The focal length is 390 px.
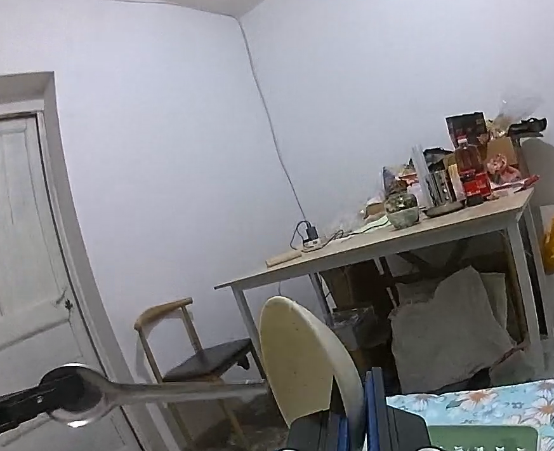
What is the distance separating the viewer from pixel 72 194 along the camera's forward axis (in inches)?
68.45

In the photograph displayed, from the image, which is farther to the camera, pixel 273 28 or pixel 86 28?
pixel 273 28

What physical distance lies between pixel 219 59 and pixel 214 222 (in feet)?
4.342

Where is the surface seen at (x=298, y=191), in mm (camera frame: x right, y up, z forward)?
(158, 256, 2948)

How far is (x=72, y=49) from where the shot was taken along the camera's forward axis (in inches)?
74.62

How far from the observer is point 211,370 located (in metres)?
1.536

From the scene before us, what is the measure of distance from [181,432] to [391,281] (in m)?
1.494

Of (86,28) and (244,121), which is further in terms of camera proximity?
(244,121)

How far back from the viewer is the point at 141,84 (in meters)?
2.216

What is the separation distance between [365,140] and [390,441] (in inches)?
101.57

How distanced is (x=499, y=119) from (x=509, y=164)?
30.1cm

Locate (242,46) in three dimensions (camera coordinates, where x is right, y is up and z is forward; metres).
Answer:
(-0.346, 1.505, 3.041)

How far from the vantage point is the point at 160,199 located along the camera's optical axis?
2113mm

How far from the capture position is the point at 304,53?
8.973 ft

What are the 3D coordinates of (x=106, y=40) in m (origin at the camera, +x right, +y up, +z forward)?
(-1.100, 1.169, 2.088)

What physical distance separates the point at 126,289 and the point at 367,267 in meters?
1.358

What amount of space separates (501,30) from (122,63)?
2.243 metres

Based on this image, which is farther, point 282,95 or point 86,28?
point 282,95

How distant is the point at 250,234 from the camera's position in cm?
254.2

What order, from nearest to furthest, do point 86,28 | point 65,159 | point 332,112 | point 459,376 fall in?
point 459,376, point 65,159, point 86,28, point 332,112

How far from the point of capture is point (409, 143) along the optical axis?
232.4 centimetres

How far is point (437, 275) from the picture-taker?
1.864 metres

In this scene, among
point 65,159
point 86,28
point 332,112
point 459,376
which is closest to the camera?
point 459,376
